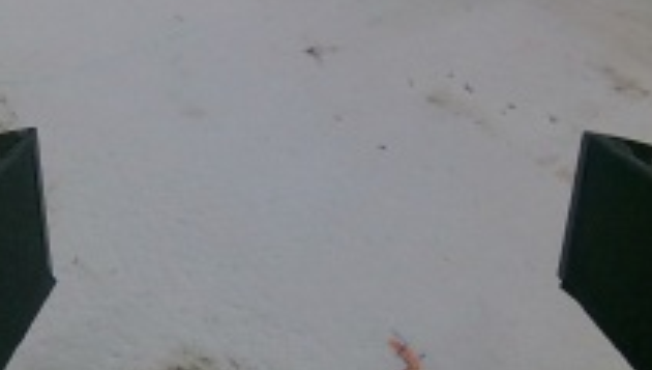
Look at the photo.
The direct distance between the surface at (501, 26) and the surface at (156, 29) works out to 14.6 cm.
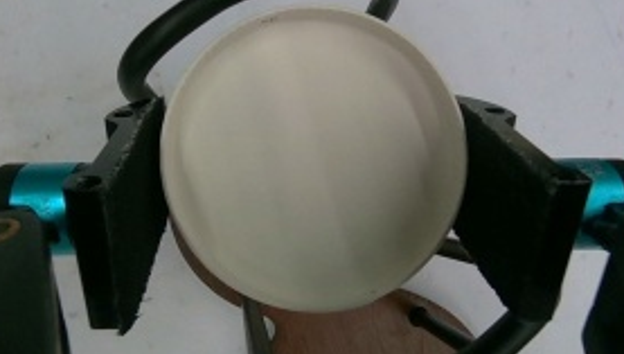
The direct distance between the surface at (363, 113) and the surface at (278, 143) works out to 1.8 cm.
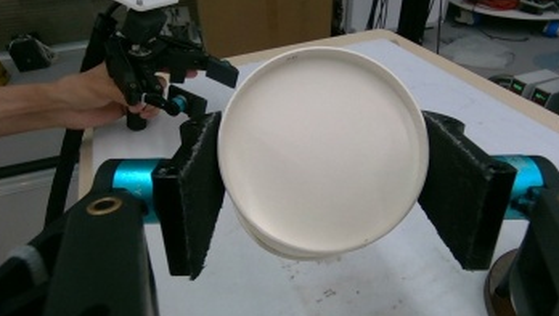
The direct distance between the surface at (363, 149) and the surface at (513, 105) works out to 48.9 cm.
